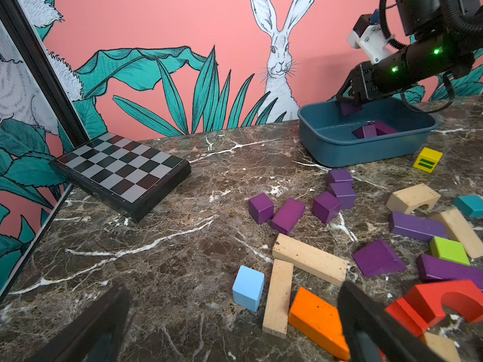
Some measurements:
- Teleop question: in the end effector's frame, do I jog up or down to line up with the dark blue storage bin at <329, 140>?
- down
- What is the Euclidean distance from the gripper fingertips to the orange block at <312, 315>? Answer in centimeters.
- 16.4 centimeters
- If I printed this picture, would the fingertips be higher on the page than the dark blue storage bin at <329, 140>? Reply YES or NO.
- NO
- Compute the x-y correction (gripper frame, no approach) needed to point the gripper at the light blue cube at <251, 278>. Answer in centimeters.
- right 2.2 centimeters, then down 12.2 centimeters
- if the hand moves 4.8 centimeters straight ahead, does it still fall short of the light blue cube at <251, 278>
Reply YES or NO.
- YES
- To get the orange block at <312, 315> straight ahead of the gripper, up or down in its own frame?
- down
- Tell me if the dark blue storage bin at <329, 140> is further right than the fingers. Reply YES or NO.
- YES
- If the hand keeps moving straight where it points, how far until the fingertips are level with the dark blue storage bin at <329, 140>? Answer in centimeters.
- 30.0 centimeters
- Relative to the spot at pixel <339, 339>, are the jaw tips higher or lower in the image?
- higher
